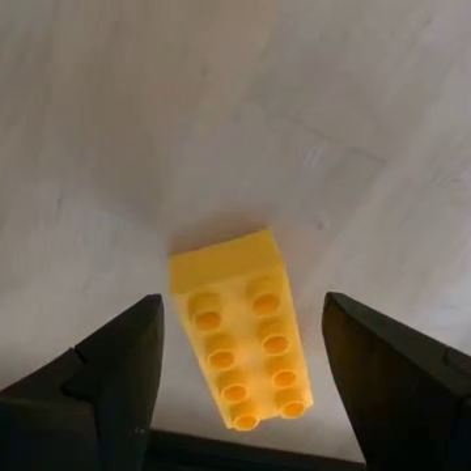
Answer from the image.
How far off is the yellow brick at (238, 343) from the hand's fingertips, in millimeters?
Looks like 23 millimetres.
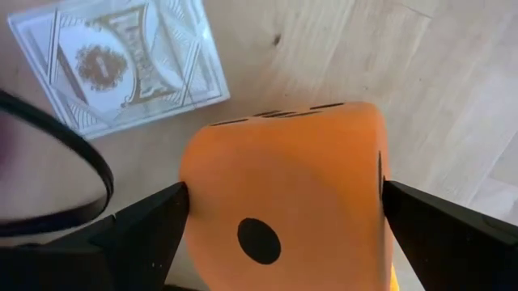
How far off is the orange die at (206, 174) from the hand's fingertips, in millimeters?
Looks like 33 millimetres.
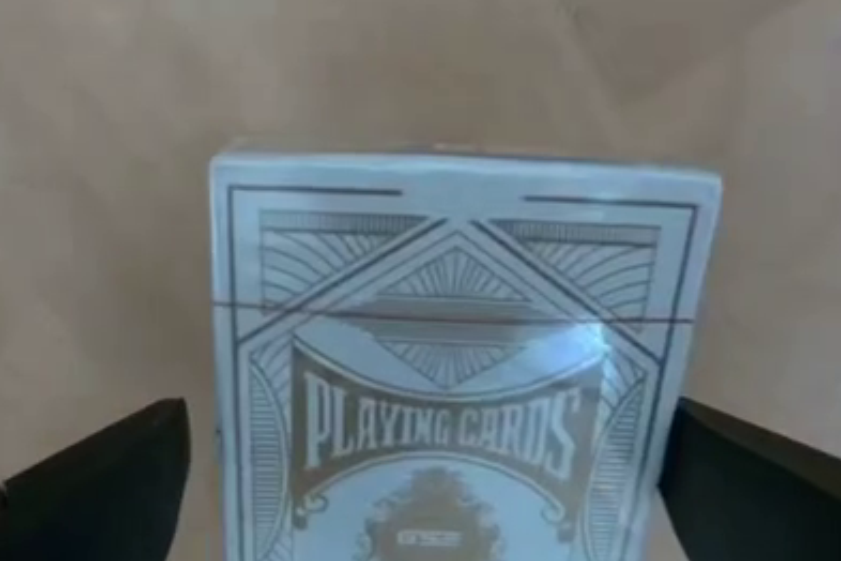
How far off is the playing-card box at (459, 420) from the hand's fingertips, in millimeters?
Looks like 21 millimetres.
